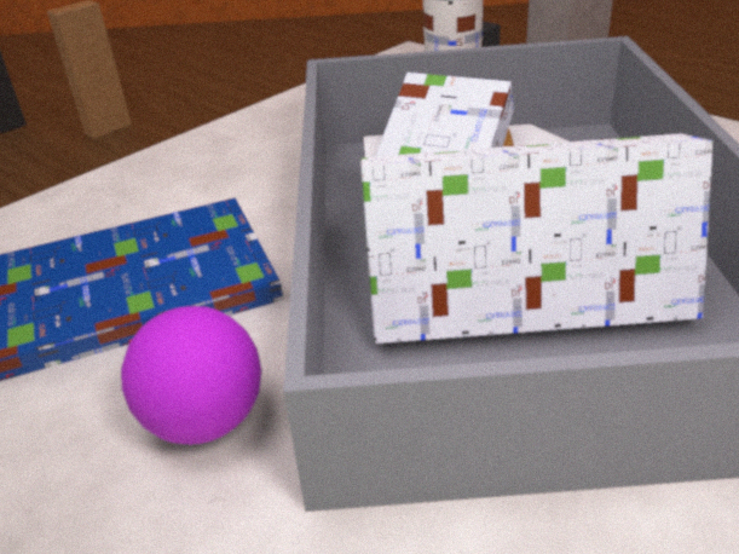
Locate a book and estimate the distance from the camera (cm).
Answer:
(117, 286), 46.1 cm

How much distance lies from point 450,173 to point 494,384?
0.417 ft

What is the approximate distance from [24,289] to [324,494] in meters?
0.255

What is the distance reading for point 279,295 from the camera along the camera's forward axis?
46.0 cm

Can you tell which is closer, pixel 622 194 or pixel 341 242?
pixel 622 194

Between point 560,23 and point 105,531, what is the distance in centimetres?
257.9

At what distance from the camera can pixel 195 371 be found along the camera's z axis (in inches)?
13.01

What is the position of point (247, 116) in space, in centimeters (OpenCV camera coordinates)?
(-11.6, -15.2, 70.2)

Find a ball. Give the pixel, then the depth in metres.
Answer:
[191,375], 0.330 metres

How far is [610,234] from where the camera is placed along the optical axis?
38.6 centimetres

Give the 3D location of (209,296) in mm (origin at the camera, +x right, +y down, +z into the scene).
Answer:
(-96, 12, 446)

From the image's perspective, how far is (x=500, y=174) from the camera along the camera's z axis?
37.6cm

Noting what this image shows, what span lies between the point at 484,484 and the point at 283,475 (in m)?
0.094

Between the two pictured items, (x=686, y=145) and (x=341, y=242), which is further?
(x=341, y=242)

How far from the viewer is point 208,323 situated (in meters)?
0.345

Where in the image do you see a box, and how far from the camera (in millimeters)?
(537, 236), 386 millimeters

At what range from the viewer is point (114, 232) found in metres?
0.514

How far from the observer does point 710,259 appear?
464 mm

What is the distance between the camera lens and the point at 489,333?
1.312 ft
